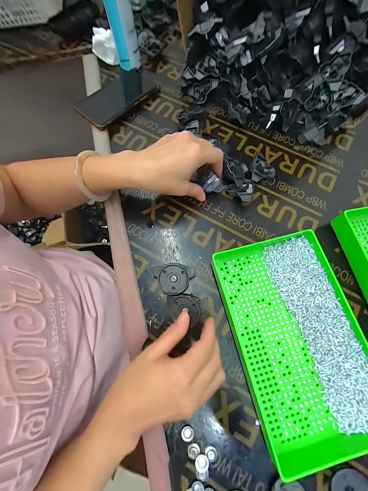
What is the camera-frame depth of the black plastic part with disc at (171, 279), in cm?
28.0
